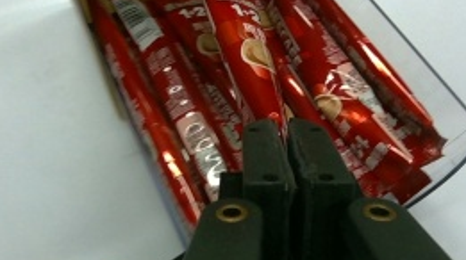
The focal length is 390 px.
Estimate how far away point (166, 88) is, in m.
0.164
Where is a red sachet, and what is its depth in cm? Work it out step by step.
Position in the image: (143, 105)
Endpoints: (130, 111), (156, 99)
Apparent size = √((156 - 130)² + (111 - 99)²) = 29 px
Physical size ≈ 1.1 cm
Distance = focal length · physical size / apparent size = 390 · 1.1 / 29 = 14.8 cm
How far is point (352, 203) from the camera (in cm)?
7.4
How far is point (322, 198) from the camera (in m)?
0.077
